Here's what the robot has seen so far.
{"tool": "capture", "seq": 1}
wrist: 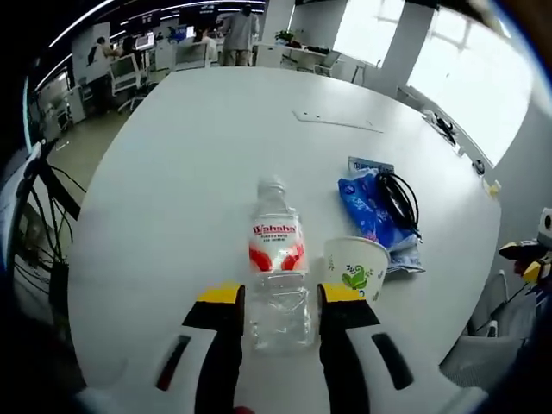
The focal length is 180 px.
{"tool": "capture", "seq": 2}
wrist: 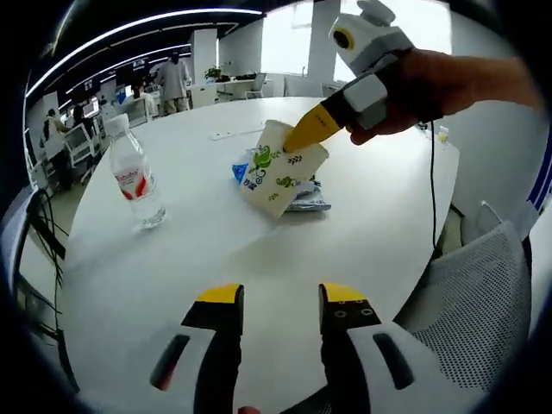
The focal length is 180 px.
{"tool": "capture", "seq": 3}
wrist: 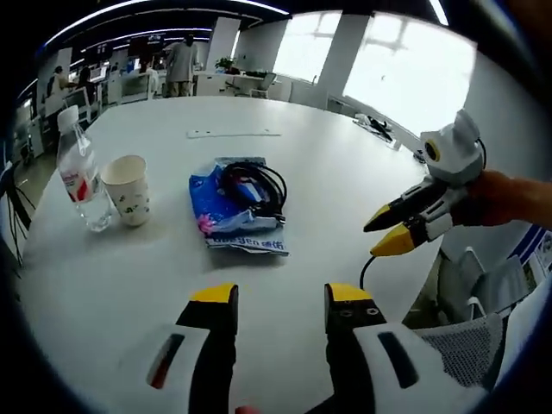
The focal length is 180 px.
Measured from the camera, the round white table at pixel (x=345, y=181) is 442 mm away.
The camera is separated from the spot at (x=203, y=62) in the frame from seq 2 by 3775 mm.
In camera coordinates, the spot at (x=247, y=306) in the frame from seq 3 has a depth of 174 mm.
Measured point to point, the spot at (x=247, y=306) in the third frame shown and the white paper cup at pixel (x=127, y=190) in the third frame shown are 190 mm apart.
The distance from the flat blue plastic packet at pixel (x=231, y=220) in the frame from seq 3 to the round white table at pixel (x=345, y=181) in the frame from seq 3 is 331 mm.
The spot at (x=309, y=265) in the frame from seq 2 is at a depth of 217 mm.
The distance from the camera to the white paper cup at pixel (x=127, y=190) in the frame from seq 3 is 152 mm.
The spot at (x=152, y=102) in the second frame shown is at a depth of 1587 mm.
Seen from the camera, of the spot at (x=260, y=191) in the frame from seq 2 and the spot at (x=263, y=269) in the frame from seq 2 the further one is the spot at (x=263, y=269) in the frame from seq 2.
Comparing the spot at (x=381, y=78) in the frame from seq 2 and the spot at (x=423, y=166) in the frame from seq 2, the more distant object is the spot at (x=423, y=166) in the frame from seq 2.
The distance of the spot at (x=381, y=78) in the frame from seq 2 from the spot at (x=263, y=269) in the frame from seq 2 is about 228 mm.
